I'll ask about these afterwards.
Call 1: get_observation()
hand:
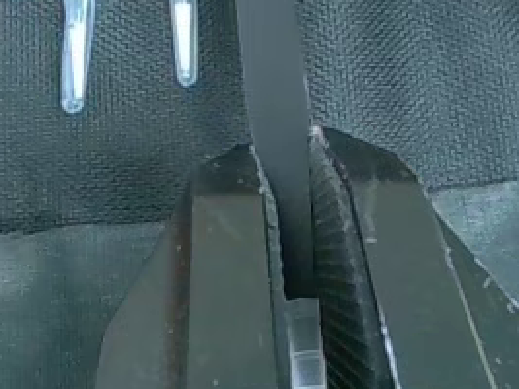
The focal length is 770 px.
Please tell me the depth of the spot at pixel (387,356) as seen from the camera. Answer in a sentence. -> The distance between the lens and the spot at pixel (387,356) is 2.5 in.
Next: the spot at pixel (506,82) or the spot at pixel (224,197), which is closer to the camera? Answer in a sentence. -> Depth-wise, of the spot at pixel (506,82) and the spot at pixel (224,197), the nearer is the spot at pixel (224,197).
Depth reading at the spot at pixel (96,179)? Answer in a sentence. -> The distance from the camera to the spot at pixel (96,179) is 4.5 in.
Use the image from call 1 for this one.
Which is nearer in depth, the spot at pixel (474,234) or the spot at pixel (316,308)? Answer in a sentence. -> Between the spot at pixel (316,308) and the spot at pixel (474,234), the nearer to the camera turns out to be the spot at pixel (316,308).
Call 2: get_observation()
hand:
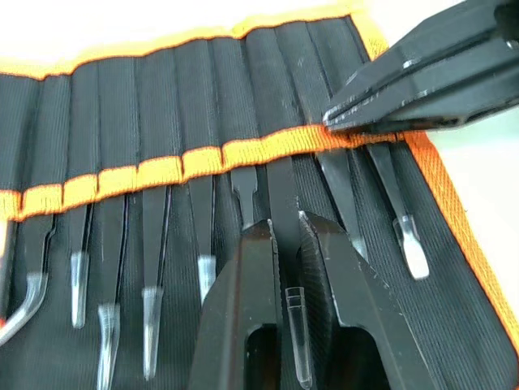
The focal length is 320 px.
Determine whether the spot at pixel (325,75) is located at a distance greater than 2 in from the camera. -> Yes
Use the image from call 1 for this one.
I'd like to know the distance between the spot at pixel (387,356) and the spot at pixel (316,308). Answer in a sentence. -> The distance from the spot at pixel (387,356) to the spot at pixel (316,308) is 1.1 in.
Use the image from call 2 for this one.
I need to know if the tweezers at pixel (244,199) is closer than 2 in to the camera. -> No
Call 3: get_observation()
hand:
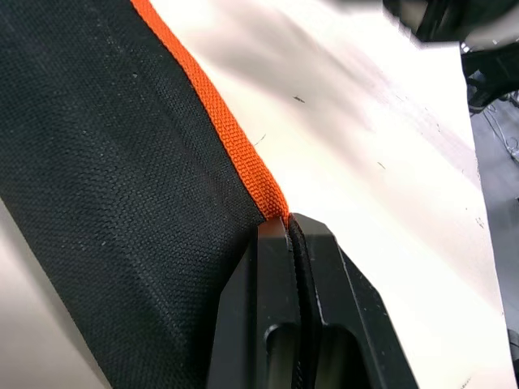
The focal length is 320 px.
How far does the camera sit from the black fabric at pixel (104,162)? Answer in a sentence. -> From the look of it, the black fabric at pixel (104,162) is 3.1 in from the camera.
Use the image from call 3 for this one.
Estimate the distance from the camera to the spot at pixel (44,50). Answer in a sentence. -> The image puts the spot at pixel (44,50) at a depth of 3.2 in.
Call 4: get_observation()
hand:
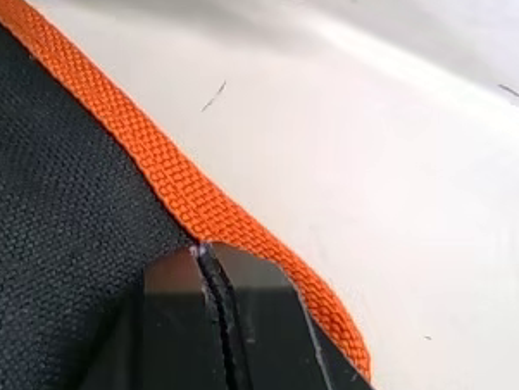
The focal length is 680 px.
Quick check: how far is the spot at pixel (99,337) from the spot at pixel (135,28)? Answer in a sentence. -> The actual distance between the spot at pixel (99,337) and the spot at pixel (135,28) is close to 3.2 in.
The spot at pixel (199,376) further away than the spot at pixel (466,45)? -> No
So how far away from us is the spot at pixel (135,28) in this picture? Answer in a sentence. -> The spot at pixel (135,28) has a depth from the camera of 5.8 in.
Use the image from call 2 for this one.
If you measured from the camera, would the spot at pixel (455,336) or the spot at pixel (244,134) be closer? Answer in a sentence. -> Comparing the spot at pixel (455,336) with the spot at pixel (244,134), the nearer to the camera is the spot at pixel (455,336).
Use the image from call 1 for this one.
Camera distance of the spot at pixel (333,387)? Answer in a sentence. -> Relative to the camera, the spot at pixel (333,387) sits at a depth of 3.2 in.
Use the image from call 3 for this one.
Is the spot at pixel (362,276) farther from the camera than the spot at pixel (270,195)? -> No
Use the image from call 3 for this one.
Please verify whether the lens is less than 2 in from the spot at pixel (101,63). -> No
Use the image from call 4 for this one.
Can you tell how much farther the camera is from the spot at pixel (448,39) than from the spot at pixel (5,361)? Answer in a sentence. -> The difference in camera distance, the spot at pixel (448,39) minus the spot at pixel (5,361), is 4.0 in.
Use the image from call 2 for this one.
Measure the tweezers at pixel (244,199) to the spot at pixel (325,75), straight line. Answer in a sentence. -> The segment joining the tweezers at pixel (244,199) and the spot at pixel (325,75) has a length of 2.4 in.
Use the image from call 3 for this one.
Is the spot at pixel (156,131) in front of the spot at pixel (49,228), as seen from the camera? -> No
